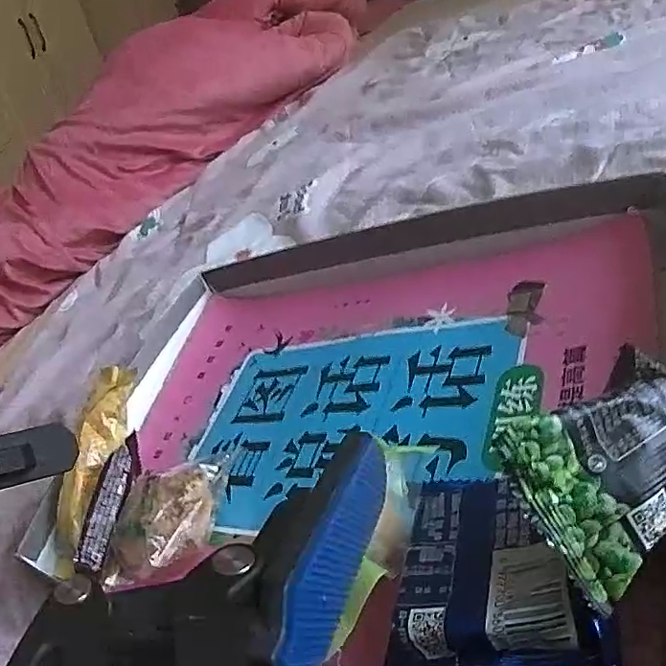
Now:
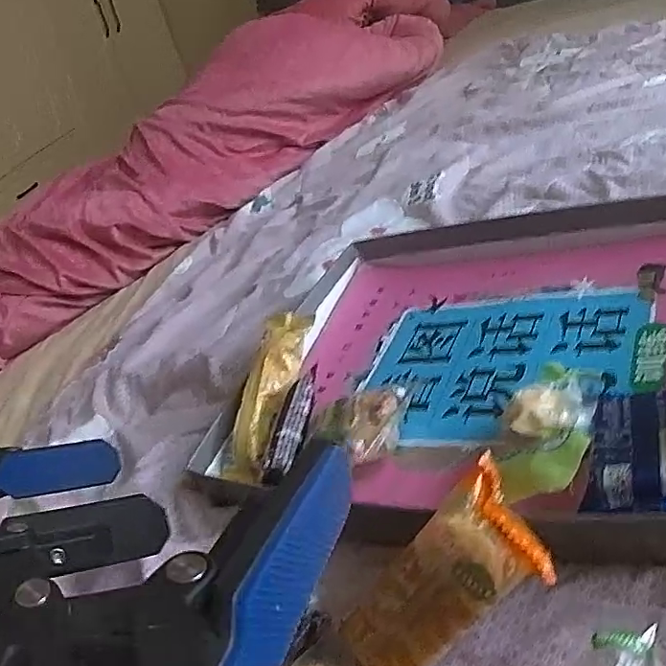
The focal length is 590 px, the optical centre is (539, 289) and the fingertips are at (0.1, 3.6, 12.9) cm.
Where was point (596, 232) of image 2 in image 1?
[466, 243]
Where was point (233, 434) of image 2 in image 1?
[57, 517]
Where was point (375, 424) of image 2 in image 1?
[178, 513]
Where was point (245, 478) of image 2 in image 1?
[62, 572]
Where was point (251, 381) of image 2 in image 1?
[77, 451]
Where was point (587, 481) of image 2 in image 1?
[389, 627]
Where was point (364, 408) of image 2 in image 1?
[170, 492]
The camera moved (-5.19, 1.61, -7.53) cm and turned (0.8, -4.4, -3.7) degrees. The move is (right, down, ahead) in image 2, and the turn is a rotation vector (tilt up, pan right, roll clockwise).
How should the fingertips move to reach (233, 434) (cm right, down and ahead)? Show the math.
Match in image 1: (57, 517)
Lens distortion: too large to triangulate
Estimated depth ≈ 30.1 cm
Right of the camera ≈ -17.7 cm
Down from the camera ≈ 8.4 cm
Offset = (right, down, depth) − fingertips = (-17.7, 8.4, 30.1) − (0.1, 3.6, 12.9) = (-17.8, 4.8, 17.2) cm
Between the fingers? no
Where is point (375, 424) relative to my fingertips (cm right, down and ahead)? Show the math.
Match in image 1: (178, 513)
Lens distortion: too large to triangulate
Estimated depth ≈ 26.6 cm
Right of the camera ≈ -7.8 cm
Down from the camera ≈ 6.4 cm
Offset = (right, down, depth) − fingertips = (-7.8, 6.4, 26.6) − (0.1, 3.6, 12.9) = (-7.9, 2.8, 13.7) cm
Between the fingers? no
